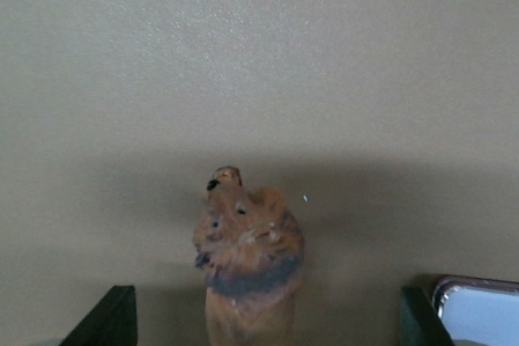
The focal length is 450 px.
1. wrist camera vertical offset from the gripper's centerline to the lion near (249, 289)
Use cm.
1.7 cm up.
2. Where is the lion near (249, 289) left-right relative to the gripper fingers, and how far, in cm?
0.4 cm to the left.
